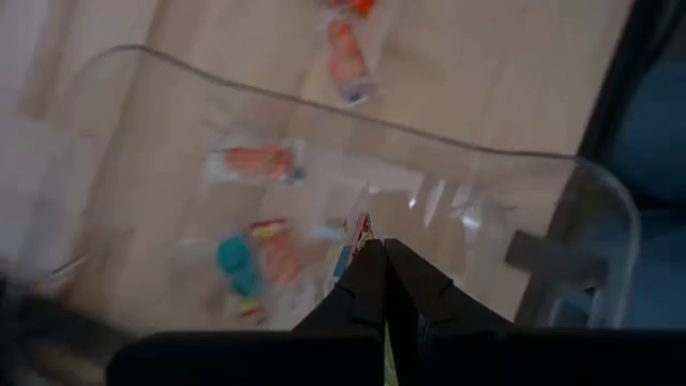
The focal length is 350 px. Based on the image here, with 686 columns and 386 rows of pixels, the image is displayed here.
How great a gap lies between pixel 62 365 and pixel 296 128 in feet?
0.877

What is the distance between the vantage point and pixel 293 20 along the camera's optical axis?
0.261m

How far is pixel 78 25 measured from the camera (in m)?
0.282

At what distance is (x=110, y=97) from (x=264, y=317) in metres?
0.214

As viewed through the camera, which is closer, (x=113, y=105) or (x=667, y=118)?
(x=667, y=118)

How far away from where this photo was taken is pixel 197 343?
0.035m

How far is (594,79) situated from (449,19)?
0.350 ft

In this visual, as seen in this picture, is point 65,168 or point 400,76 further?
point 65,168

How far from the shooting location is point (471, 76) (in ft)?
0.800

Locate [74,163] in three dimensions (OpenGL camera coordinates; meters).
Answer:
(-0.221, 0.027, -0.280)

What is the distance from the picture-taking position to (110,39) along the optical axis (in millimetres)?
278

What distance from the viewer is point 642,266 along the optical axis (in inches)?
8.94

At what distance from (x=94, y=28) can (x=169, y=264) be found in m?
0.202

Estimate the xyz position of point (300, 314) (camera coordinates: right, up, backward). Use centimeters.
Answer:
(-3.2, -8.5, -24.7)

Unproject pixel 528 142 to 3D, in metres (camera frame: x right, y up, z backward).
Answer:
(0.127, 0.037, -0.238)

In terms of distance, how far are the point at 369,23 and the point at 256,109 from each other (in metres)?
0.105

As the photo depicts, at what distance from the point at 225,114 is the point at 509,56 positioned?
8.31 inches

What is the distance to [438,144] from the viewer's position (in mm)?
245

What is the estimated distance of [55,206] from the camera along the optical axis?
0.281 meters

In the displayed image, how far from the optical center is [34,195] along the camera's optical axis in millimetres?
283
